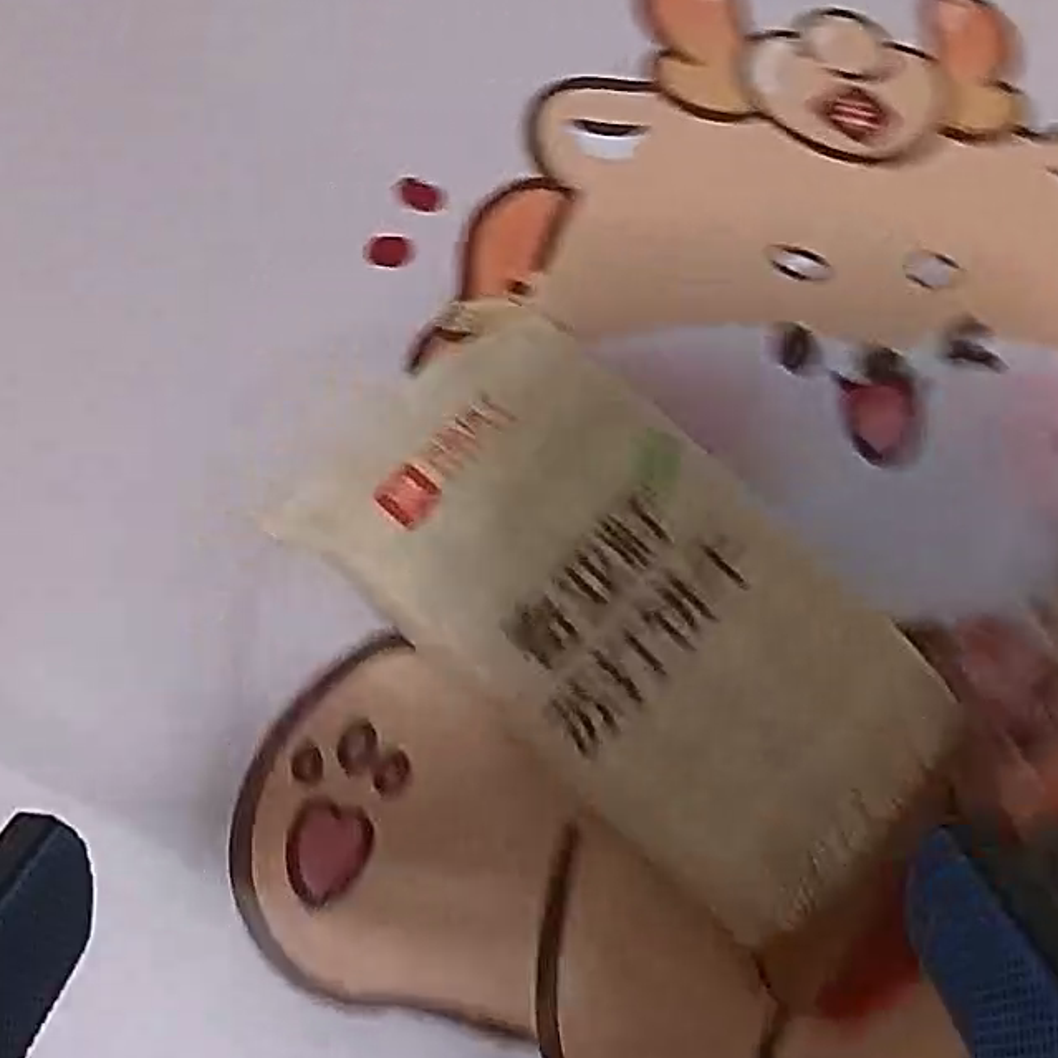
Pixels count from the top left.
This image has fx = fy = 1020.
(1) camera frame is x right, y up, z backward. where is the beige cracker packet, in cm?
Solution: (2.8, -1.7, -20.4)
